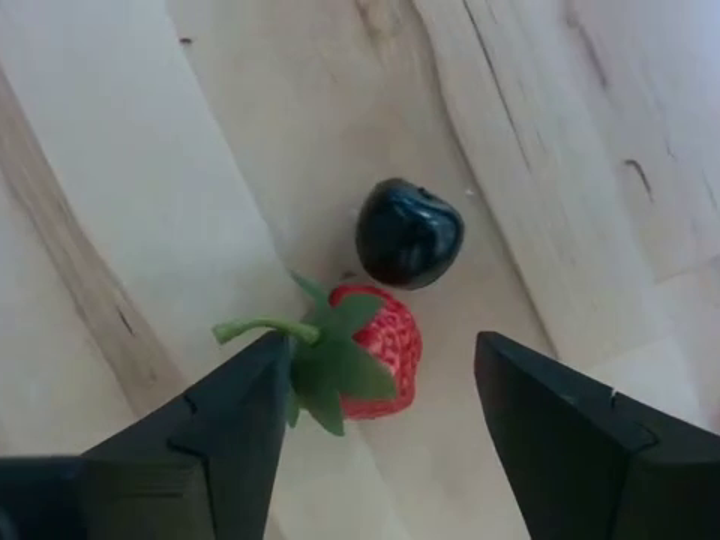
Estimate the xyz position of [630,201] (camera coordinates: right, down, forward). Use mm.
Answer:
(72, -18, 131)

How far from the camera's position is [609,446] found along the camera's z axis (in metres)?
0.06

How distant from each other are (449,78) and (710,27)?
69mm

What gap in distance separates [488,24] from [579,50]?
0.03m

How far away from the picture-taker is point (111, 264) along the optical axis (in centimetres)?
12.7

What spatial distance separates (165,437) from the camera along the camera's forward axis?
0.06m

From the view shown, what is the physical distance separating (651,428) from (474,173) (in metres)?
0.08

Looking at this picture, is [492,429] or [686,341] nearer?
[492,429]

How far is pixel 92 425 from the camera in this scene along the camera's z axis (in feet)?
0.43

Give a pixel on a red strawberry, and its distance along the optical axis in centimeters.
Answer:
[374, 348], 11.0 centimeters

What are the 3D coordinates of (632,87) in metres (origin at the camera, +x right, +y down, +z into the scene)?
(0.071, -0.047, 0.128)

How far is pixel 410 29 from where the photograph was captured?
0.407 feet

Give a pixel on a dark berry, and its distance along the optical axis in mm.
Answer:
(410,233), 107 mm

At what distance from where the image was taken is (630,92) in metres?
0.13

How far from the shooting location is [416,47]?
0.12 metres

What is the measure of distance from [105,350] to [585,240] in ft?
0.43

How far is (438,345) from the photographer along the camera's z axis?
13.2 centimetres
